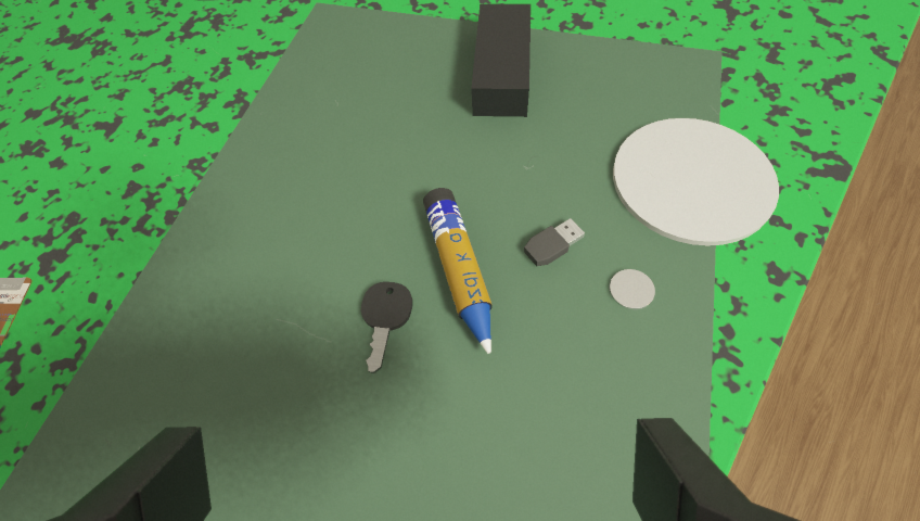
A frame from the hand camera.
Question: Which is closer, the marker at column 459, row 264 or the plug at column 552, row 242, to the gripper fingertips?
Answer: the marker

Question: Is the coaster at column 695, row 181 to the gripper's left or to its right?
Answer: right

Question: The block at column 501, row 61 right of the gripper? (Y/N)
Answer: Y

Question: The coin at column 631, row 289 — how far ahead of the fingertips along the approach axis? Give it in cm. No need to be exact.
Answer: 15cm

